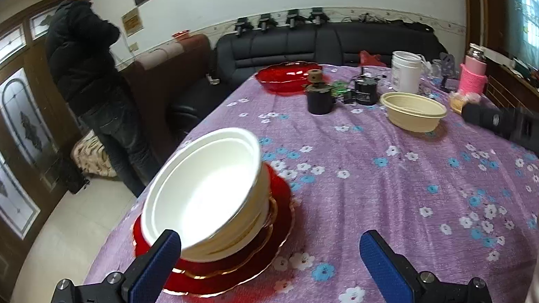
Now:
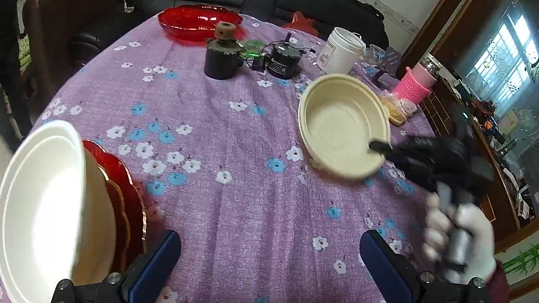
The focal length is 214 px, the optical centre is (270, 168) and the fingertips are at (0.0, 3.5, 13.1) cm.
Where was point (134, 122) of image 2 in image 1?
[264, 149]
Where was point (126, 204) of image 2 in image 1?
[273, 193]
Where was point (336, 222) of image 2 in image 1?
[436, 196]
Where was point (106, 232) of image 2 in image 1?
[262, 205]
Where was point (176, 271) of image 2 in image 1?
[313, 240]
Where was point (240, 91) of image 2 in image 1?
[340, 118]
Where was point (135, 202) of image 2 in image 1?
[282, 192]
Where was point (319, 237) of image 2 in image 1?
[424, 207]
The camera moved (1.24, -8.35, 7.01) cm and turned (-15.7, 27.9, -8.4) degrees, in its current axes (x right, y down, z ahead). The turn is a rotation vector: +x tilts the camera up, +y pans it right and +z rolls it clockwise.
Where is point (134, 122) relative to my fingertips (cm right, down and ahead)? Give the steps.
Match in image 1: (264, 149)
Lens distortion: too large to triangulate
Estimated depth ≈ 23.9 cm
Right of the camera ≈ -18.1 cm
Down from the camera ≈ -6.2 cm
Offset = (right, down, depth) − fingertips = (-18.1, -6.2, 23.9) − (0.0, 3.5, 13.1) = (-18.1, -9.7, 10.8) cm
Is that point where the fingertips would close? no
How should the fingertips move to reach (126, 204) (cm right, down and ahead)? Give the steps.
Match in image 1: (273, 193)
Lens distortion: too large to triangulate
Estimated depth ≈ 15.9 cm
Right of the camera ≈ -13.0 cm
Down from the camera ≈ 3.2 cm
Offset = (right, down, depth) − fingertips = (-13.0, 3.2, 15.9) − (0.0, 3.5, 13.1) = (-13.0, -0.3, 2.8) cm
Is that point where the fingertips would close? no
